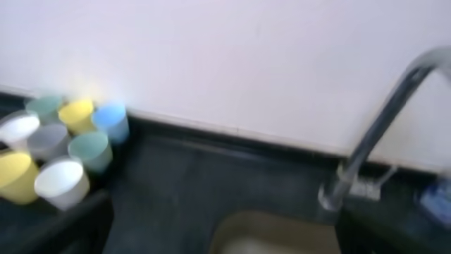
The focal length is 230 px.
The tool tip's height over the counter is 350 millimetres.
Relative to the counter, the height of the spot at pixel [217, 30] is 277 millimetres.
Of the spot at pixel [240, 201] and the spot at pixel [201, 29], the spot at pixel [201, 29] is higher.
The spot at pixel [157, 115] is 52 millimetres above the counter.
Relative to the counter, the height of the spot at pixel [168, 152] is 0 millimetres.
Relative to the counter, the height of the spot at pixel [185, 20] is 289 millimetres.
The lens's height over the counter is 444 millimetres.
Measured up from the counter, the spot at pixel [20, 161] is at 76 millimetres.
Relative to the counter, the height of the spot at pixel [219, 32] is 275 millimetres.
